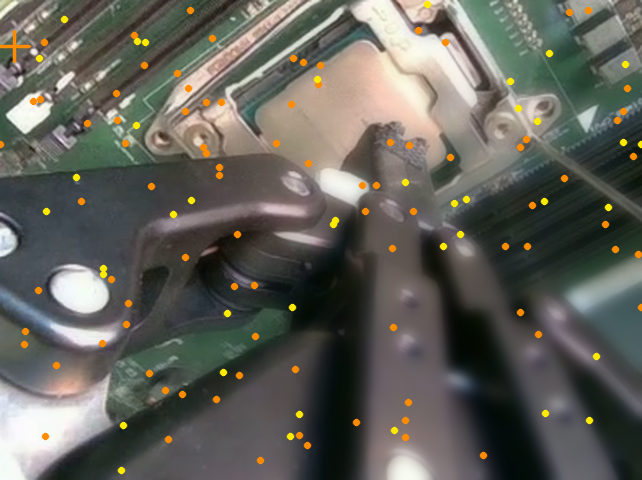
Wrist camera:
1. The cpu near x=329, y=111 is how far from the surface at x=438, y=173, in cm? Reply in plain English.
My estimate is 4cm.
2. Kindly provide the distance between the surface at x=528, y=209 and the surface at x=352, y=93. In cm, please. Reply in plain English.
About 7cm, straight-line.
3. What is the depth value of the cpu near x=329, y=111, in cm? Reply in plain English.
17cm, roughly.
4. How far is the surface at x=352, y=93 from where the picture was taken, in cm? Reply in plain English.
Its depth is about 17cm.
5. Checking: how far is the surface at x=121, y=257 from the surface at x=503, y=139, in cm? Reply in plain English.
Roughly 13cm.
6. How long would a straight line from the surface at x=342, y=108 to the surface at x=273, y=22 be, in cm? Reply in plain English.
Best guess: 3cm.
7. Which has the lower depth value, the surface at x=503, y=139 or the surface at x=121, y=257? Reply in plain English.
The surface at x=121, y=257, it seems.
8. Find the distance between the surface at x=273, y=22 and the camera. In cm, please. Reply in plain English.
It's roughly 16cm from the lens.
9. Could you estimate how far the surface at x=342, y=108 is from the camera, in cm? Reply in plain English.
That's 17cm.
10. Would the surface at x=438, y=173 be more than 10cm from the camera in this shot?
yes
